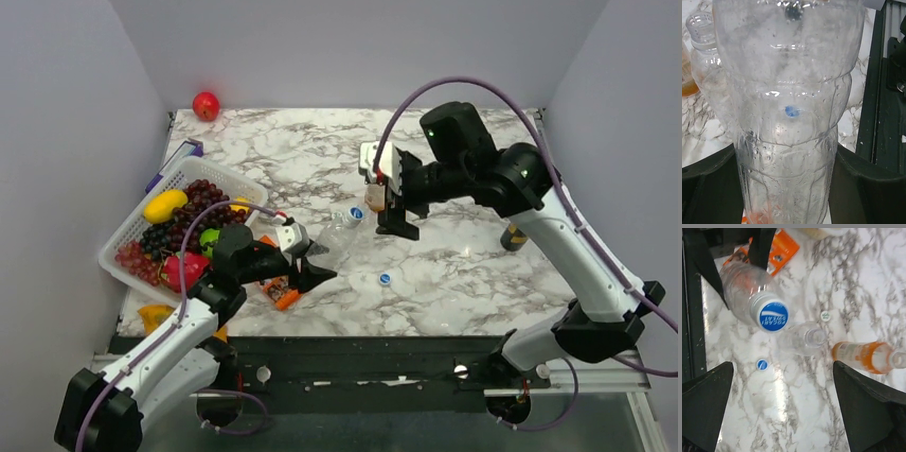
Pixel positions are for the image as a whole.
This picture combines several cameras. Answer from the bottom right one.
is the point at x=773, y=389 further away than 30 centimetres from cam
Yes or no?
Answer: Yes.
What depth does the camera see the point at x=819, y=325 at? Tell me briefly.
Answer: I'd say 50.5 centimetres.
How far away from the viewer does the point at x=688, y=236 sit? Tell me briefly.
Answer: Its depth is about 18.0 centimetres.
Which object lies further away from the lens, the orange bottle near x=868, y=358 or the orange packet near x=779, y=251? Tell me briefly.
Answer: Probably the orange packet.
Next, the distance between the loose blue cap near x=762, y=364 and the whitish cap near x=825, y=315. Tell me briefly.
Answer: It's about 21.4 centimetres.
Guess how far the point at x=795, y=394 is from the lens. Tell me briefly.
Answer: It's 48.8 centimetres away.
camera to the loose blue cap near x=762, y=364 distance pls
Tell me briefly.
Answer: Approximately 45.4 centimetres.
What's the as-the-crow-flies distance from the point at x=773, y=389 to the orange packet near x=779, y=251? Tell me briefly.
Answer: I'd say 35.1 centimetres.
